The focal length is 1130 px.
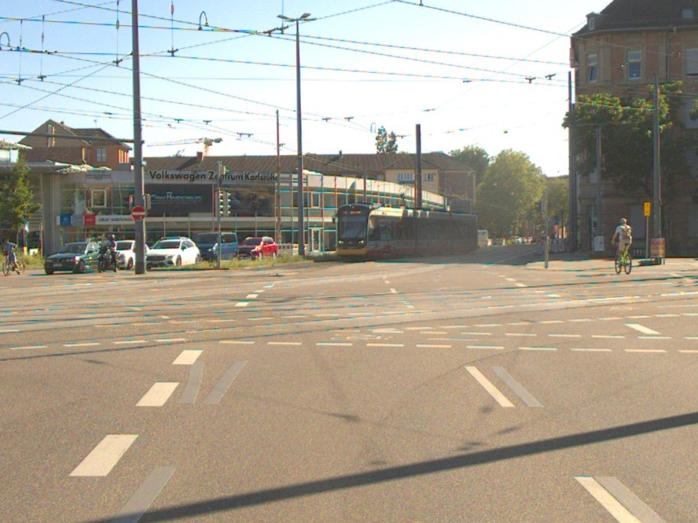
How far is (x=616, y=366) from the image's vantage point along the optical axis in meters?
13.9

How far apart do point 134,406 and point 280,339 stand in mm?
6134

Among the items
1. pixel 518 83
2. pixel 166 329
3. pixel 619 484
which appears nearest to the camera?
pixel 619 484

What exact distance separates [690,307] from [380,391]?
42.7ft

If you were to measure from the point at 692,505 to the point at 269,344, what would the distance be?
30.7ft

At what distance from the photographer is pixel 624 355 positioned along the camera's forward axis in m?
15.0

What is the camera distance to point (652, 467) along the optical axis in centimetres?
804

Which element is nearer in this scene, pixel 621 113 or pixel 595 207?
pixel 595 207

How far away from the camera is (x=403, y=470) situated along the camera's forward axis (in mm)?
7798

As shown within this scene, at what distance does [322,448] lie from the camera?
8.65 m

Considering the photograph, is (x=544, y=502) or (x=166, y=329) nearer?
(x=544, y=502)

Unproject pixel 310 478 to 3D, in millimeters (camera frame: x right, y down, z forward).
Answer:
(-259, 1383, 7599)

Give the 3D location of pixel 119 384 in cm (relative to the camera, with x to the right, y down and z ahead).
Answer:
(-242, 123, 1191)

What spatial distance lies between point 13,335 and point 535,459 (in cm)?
1141

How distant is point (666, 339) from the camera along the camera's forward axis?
17095 millimetres

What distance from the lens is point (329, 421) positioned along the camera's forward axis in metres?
9.79

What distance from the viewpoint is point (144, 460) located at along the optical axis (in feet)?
26.6

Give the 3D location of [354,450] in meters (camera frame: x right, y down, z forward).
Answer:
(0.04, 1.36, 8.60)

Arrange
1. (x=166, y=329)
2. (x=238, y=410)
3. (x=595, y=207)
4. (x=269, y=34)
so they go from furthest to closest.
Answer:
1. (x=595, y=207)
2. (x=269, y=34)
3. (x=166, y=329)
4. (x=238, y=410)

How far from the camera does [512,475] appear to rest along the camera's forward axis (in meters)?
7.68

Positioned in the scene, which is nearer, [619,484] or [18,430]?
[619,484]

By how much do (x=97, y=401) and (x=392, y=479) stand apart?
14.0 feet

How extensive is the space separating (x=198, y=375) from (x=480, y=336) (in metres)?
5.92
